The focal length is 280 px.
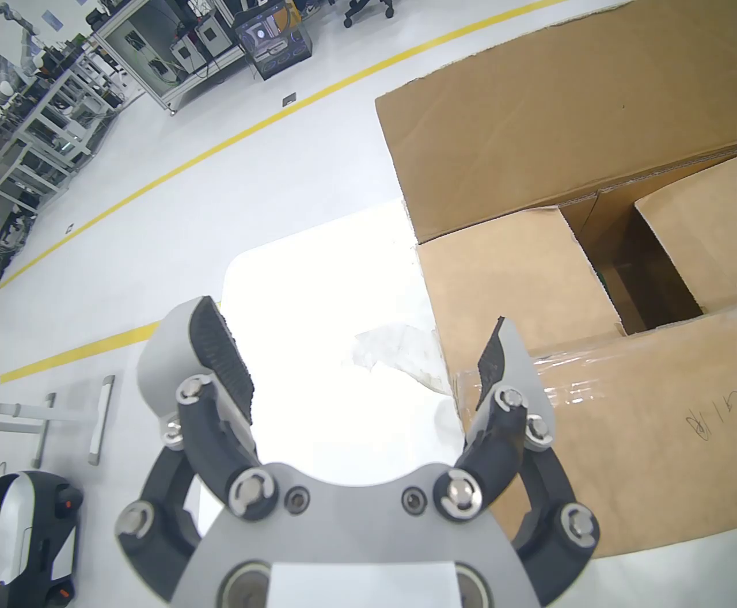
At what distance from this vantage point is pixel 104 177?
9.256ft

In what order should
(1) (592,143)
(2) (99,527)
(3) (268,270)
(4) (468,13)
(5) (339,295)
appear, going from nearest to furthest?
1. (1) (592,143)
2. (5) (339,295)
3. (3) (268,270)
4. (2) (99,527)
5. (4) (468,13)

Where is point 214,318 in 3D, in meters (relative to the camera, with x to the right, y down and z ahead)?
(-0.057, 0.005, 0.107)

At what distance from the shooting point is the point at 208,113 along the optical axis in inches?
93.01

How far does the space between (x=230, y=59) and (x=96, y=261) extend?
6.922 ft

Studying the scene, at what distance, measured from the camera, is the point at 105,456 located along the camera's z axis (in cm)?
136.2

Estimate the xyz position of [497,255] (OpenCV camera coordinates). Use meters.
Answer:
(0.110, -0.041, 0.218)

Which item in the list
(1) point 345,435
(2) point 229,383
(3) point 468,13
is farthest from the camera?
(3) point 468,13

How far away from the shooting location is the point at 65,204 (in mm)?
3050

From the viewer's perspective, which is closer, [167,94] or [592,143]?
[592,143]

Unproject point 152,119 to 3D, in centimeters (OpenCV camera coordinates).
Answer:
(-230.7, -208.3, 287.1)

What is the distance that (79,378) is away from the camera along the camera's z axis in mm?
1691

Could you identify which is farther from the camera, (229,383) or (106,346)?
(106,346)

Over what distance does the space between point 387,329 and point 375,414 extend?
119 millimetres

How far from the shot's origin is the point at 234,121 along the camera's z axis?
6.965 feet

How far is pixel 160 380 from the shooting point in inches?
3.32

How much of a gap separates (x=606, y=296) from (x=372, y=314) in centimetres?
28.8

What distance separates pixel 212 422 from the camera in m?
0.074

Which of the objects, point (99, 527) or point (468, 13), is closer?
point (99, 527)

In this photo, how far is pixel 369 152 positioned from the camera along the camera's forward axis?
144.6cm

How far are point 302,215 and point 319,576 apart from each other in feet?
5.054

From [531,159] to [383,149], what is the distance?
1.410 meters

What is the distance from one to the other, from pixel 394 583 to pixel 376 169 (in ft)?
5.037
